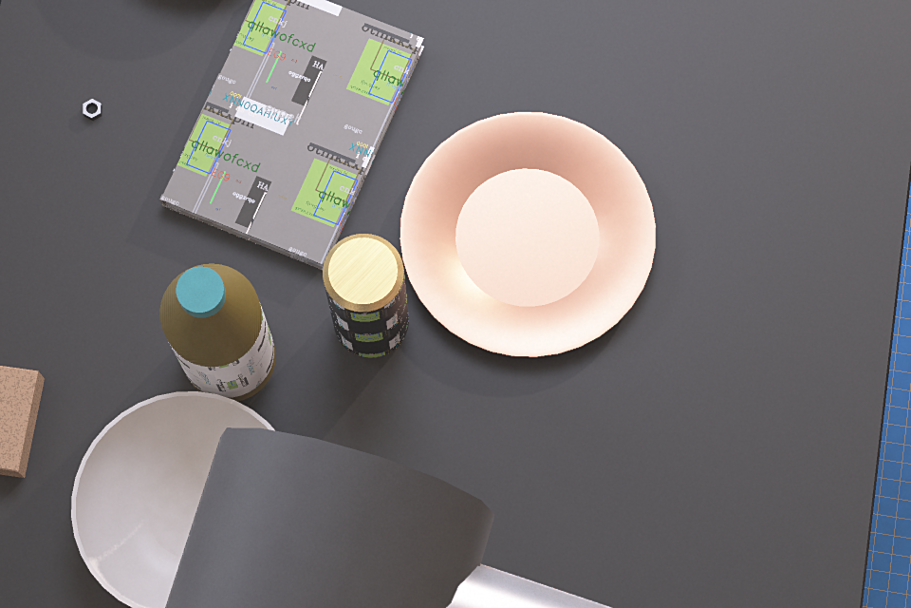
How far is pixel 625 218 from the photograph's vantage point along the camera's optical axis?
5.099ft

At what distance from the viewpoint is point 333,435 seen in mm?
1526

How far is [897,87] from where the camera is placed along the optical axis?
1591 millimetres

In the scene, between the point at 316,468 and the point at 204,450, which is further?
the point at 204,450

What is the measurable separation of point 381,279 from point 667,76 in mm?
309

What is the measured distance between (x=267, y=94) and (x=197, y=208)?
0.322 ft

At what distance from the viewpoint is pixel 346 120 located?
1.568 meters

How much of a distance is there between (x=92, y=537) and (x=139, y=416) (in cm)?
8.8

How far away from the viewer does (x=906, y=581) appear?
2217 mm

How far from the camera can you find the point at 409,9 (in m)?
1.609

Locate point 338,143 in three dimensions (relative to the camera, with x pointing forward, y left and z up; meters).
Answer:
(1.564, 0.084, 0.115)

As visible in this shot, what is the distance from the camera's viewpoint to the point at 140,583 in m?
1.481

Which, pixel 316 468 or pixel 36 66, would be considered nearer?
pixel 316 468

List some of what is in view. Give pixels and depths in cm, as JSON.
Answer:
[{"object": "can", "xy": [366, 294], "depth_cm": 141.3}, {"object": "bottle", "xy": [218, 331], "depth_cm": 139.4}]

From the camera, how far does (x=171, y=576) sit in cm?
149.3

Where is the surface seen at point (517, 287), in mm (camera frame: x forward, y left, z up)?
(1549, -44, 12)

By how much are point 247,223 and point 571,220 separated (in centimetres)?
23.2
